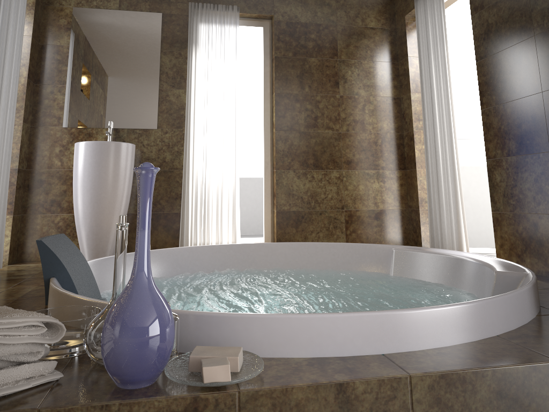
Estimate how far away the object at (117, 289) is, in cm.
102.7
